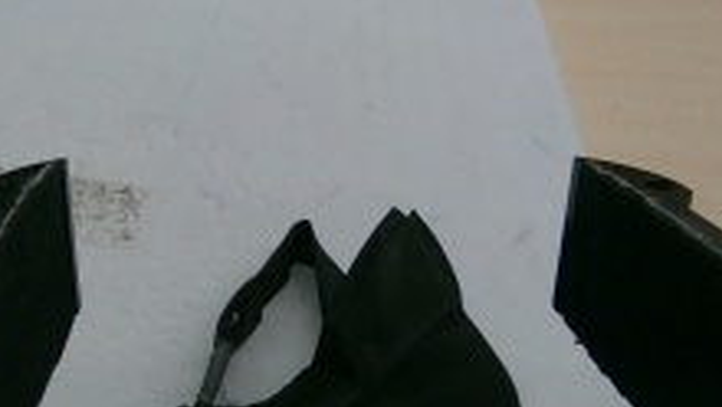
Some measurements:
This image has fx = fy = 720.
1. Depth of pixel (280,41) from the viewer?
25.1 cm
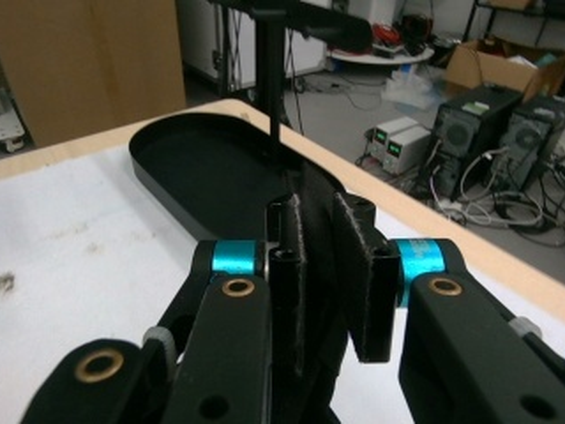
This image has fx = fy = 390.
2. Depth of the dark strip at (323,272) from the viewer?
9.7 cm
